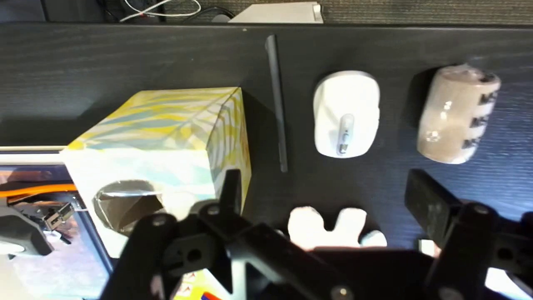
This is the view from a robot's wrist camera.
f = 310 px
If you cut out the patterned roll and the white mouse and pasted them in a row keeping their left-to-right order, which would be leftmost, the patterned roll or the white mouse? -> the white mouse
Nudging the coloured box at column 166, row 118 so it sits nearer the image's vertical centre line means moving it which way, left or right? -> right
